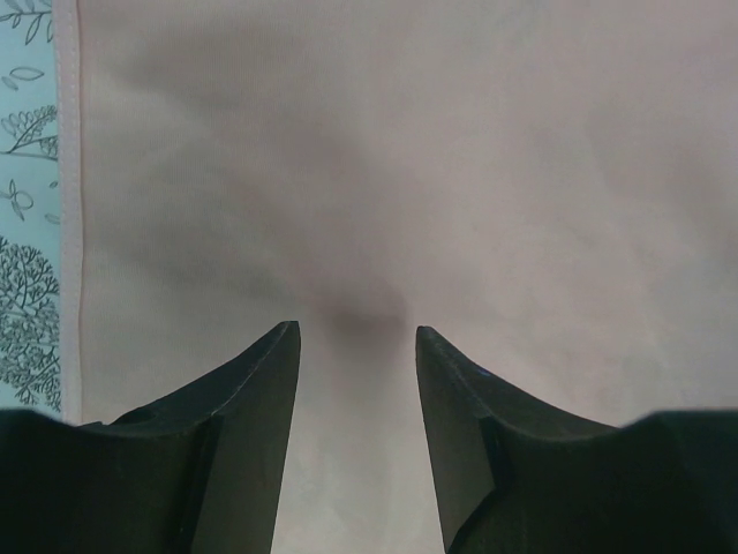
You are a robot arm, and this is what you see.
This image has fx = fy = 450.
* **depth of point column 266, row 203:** 0.151 m
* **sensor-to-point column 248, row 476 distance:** 0.086 m
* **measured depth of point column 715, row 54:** 0.137 m
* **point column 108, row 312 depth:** 0.164 m
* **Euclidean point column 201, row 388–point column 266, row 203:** 0.076 m
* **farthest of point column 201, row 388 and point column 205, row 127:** point column 205, row 127
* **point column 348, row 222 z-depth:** 0.154 m
